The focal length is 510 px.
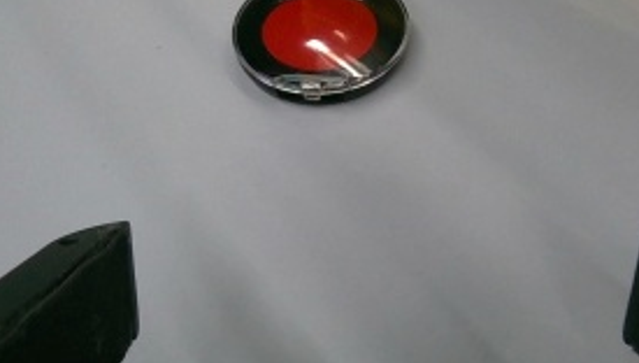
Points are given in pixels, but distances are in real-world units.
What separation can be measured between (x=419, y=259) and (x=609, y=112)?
0.272 ft

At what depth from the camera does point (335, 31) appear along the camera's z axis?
18.0 centimetres

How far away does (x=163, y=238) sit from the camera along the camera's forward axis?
0.147 meters

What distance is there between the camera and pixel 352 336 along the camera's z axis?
5.02 inches

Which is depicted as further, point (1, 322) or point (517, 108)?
point (517, 108)

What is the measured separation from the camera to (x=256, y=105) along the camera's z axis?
17.2 centimetres

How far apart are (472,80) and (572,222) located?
2.33 inches

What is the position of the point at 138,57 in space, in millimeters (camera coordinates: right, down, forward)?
(-67, -46, 190)

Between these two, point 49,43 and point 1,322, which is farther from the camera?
point 49,43

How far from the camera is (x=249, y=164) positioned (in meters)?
0.160

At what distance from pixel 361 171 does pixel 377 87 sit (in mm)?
35

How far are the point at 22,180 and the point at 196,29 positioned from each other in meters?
0.082

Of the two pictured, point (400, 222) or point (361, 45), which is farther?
point (361, 45)

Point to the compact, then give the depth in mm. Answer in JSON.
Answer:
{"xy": [321, 33], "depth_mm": 179}

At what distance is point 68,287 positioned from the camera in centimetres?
6.8

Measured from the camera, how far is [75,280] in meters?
0.070

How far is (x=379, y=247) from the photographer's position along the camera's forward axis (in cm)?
14.1

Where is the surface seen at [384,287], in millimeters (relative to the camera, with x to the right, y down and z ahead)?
(17, 28, 134)
